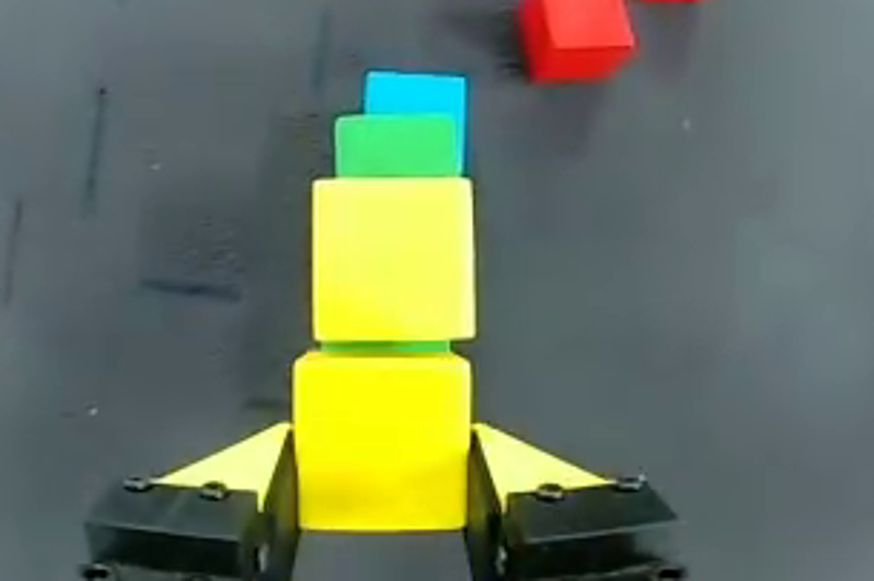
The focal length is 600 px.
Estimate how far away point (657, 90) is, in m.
0.212
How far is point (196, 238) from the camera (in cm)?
20.5
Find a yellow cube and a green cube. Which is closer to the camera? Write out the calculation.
Yellow cube: pixel (382, 419), depth ~ 10.7 cm
Green cube: pixel (373, 147), depth ~ 14.8 cm
Comparison: 10.7 < 14.8
Closer: yellow cube
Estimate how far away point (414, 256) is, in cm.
10.4
